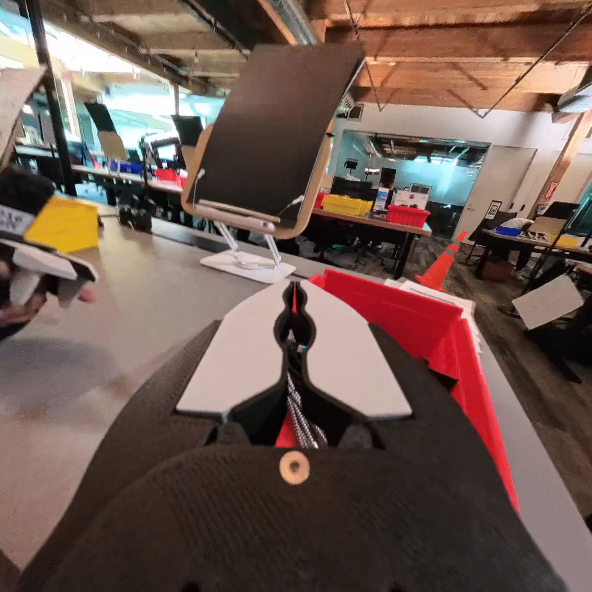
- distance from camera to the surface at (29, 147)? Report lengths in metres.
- 3.349 m
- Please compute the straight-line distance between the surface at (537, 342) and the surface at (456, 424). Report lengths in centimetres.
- 286.7 cm
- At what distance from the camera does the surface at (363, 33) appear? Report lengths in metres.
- 4.309 m
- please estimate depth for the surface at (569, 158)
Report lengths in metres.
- 4.696 m
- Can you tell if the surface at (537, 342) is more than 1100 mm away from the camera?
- yes
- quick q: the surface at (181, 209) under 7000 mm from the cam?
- yes
